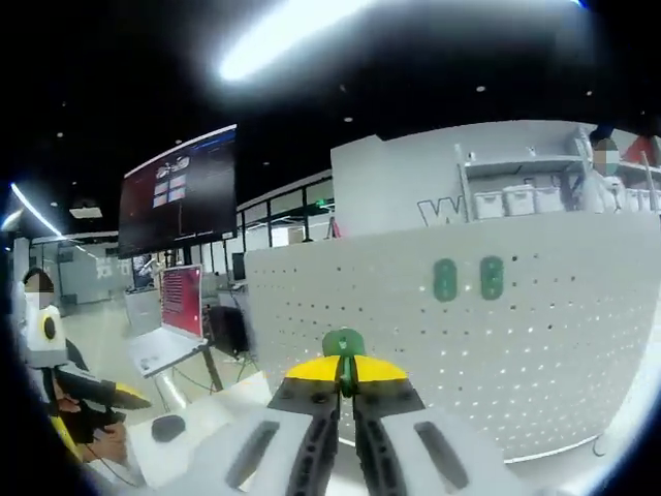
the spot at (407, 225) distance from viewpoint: 2642 mm.
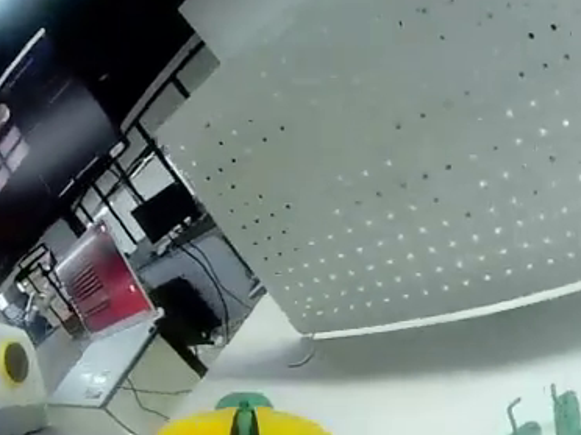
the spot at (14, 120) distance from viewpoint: 492 mm.
